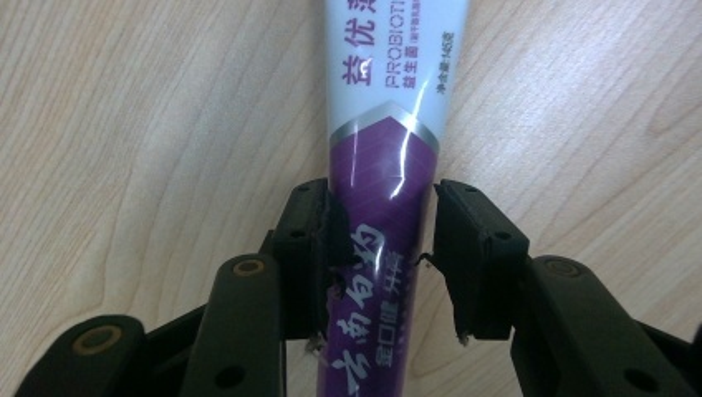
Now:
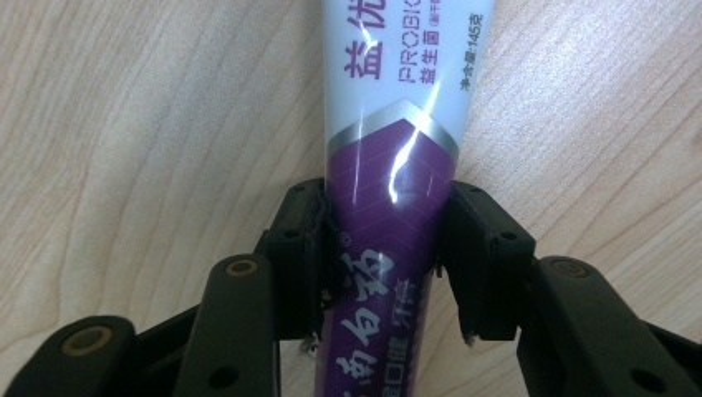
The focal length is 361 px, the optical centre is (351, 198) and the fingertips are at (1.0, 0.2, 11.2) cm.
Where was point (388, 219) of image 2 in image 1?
[379, 198]
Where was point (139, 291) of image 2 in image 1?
[171, 274]
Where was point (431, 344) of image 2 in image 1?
[425, 320]
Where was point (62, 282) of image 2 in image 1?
[107, 266]
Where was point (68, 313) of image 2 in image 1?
[111, 294]
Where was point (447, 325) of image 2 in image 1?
[439, 302]
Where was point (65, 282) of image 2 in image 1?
[109, 266]
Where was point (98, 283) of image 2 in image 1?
[137, 267]
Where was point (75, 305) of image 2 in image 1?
[117, 286]
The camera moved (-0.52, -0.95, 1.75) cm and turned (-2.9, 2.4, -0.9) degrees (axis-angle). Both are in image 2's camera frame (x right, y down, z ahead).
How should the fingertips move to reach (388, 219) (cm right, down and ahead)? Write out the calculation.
Same point in image 1: (379, 198)
Lens distortion: small
Corrected for the turn = (379, 198) rotated by (2.9, -2.4, 0.9) degrees = (364, 180)
Disparity in y = 180 - 219 = -39 px
Pixels from centre = 180 - 198 = -18 px
Depth = (focal length × move down - pixels from centre × move ahead) / disparity = (361 × (-0.95) - (-18) × 1.75) / (-39) = (-342.95 - (-31.5)) / (-39) = -311.45 / (-39) = 8.0 cm
Right of the camera = (x - centre x) × depth / focal length = (388 - 351) × 8.0 / 361 = 0.8 cm
Down from the camera = (y - centre y) × depth / focal length = (219 - 198) × 8.0 / 361 = 0.5 cm
From the fingertips = (right, down, depth) - fingertips = (0.8, 0.5, 8.0) - (1.0, 0.2, 11.2) = (-0.2, 0.3, -3.2) cm
If I closed now, would that point be between the fingertips? maybe
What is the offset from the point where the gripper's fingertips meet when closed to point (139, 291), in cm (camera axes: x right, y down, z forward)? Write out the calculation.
Same point in image 1: (171, 274)
Lens distortion: small
Corrected for the turn = (171, 274) rotated by (2.9, -2.4, 0.9) degrees = (152, 254)
Disparity in y = 254 - 291 = -37 px
Pixels from centre = 254 - 198 = 56 px
Depth = (focal length × move down - pixels from centre × move ahead) / disparity = (361 × (-0.95) - 56 × 1.75) / (-37) = (-342.95 - 98) / (-37) = -440.95 / (-37) = 11.9 cm
Right of the camera = (x - centre x) × depth / focal length = (139 - 351) × 11.9 / 361 = -7.0 cm
Down from the camera = (y - centre y) × depth / focal length = (291 - 198) × 11.9 / 361 = 3.1 cm
From the fingertips = (right, down, depth) - fingertips = (-7.0, 3.1, 11.9) - (1.0, 0.2, 11.2) = (-8.0, 2.9, 0.7) cm
If I closed now, would that point be between the fingertips? no
